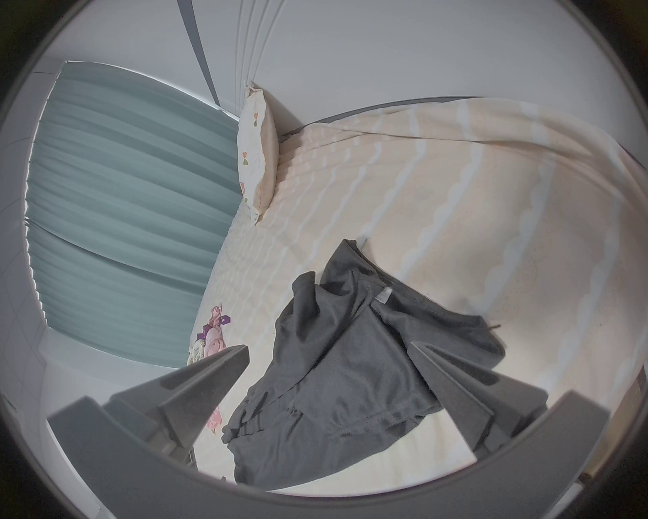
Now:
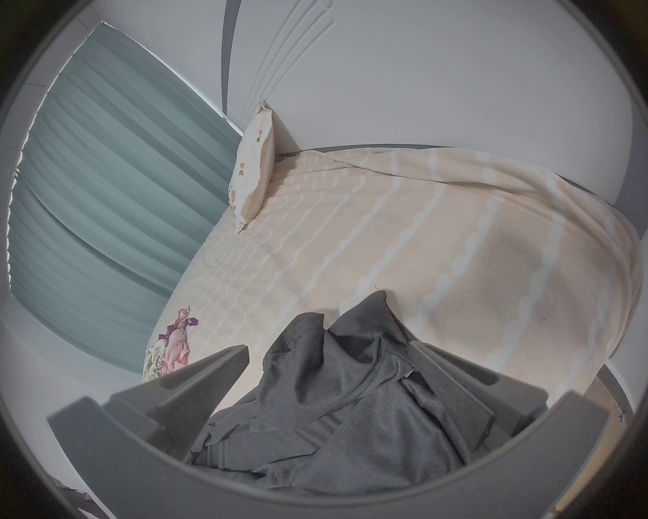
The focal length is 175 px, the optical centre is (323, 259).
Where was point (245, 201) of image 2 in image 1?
[256, 191]
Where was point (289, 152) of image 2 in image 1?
[292, 130]
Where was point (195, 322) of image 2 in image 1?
[228, 320]
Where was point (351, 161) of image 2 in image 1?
[361, 127]
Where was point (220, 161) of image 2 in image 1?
[227, 153]
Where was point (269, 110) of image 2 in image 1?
[260, 90]
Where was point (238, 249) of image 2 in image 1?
[257, 242]
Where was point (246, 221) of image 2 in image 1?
[260, 211]
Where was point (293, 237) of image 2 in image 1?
[309, 225]
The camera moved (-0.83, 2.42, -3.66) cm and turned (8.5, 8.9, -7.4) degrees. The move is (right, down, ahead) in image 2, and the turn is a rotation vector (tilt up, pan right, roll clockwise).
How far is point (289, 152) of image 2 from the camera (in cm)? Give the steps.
In image 1: (292, 130)
Lens distortion: too large to triangulate
Depth by eye ≈ 67.8 cm
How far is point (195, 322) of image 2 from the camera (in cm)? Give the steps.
In image 1: (228, 320)
Lens distortion: too large to triangulate
Depth by eye ≈ 48.4 cm
